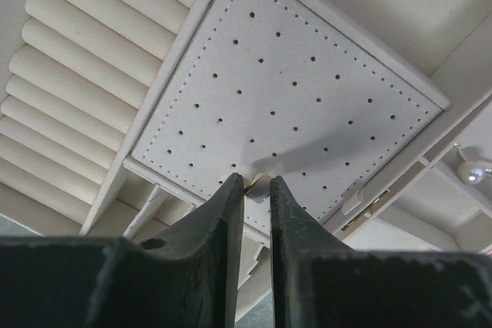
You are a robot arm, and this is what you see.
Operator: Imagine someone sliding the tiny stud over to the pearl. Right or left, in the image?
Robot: right
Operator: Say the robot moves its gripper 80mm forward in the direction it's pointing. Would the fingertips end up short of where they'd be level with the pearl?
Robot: no
